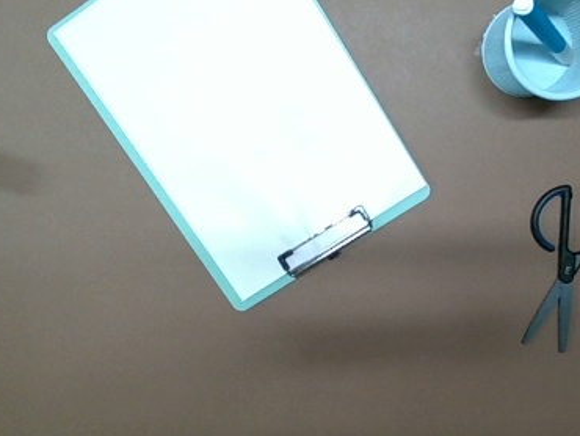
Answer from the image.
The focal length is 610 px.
Query: Give me the range from the camera to the spot at <176, 88>. Reply in plain English.
Result: I'd say 0.576 m.
Query: Can you tell how far the blue marker at <540, 25> is from the camera? Reply in plain English.
Result: Somewhere near 0.454 m.
Query: How far away from the viewer does the spot at <224, 141> sit? Reply in plain English.
Result: Estimated at 0.577 m.
